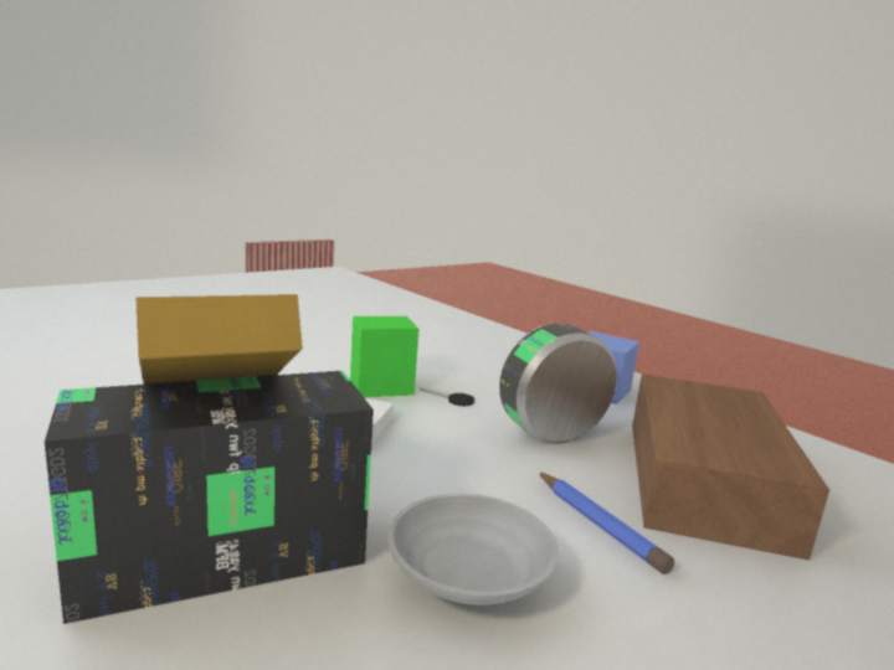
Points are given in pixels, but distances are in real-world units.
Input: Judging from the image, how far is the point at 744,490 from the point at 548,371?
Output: 0.143m
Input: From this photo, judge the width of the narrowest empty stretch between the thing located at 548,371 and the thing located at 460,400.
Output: 0.051m
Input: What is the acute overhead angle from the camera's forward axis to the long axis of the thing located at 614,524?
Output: 33 degrees
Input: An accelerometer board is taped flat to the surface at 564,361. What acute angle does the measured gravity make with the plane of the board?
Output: 0 degrees
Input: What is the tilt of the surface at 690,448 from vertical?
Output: 90 degrees
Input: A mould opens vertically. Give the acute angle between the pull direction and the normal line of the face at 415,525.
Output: 48 degrees
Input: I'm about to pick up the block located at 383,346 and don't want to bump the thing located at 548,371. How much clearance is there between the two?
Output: 0.087m
